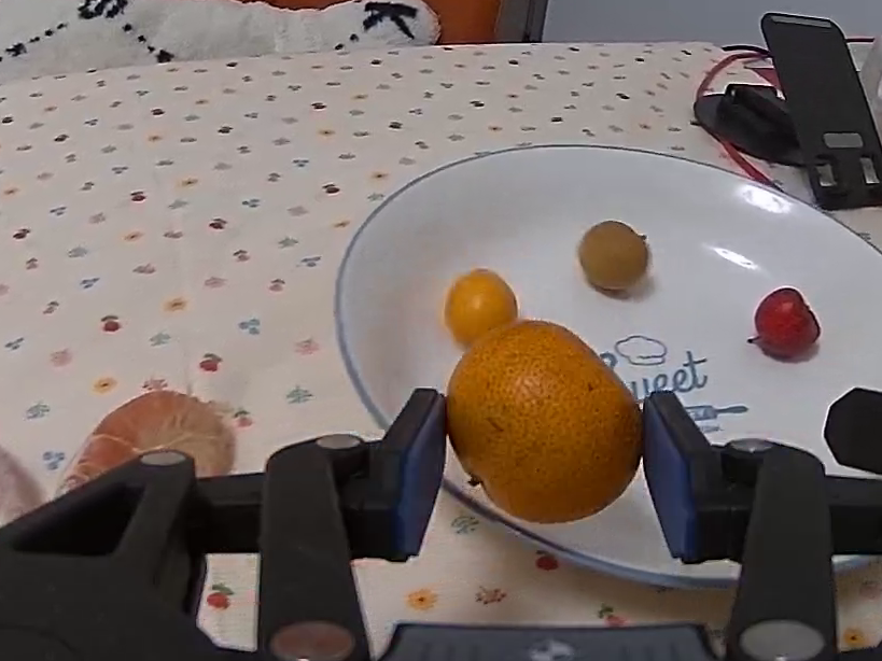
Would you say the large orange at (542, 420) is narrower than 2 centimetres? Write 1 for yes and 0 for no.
0
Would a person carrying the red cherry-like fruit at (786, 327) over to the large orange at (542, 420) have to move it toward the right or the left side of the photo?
Left
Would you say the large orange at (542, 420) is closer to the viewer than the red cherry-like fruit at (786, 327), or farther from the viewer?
Closer
